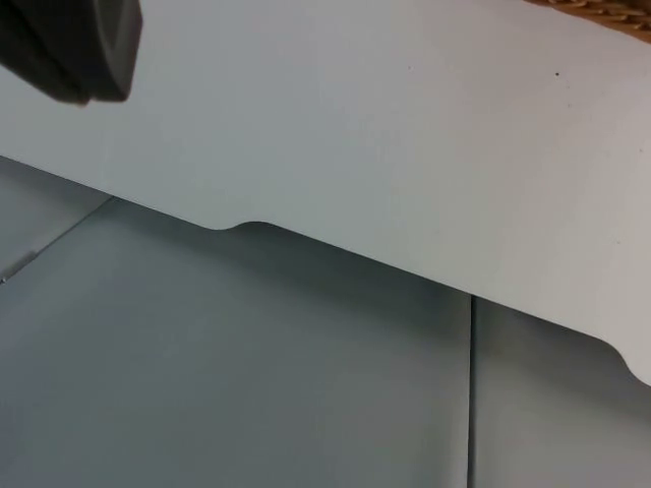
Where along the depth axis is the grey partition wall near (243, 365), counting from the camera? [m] around 0.505 meters
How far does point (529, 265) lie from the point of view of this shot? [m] around 0.546 meters
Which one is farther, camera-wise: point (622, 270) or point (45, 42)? point (622, 270)
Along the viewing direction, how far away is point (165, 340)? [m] around 0.508 meters
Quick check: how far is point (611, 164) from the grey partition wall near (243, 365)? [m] around 0.332 meters
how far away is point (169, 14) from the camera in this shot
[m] around 0.520 meters
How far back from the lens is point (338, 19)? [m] around 0.488 meters
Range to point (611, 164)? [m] around 0.489 meters
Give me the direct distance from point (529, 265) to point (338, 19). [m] around 0.266 meters
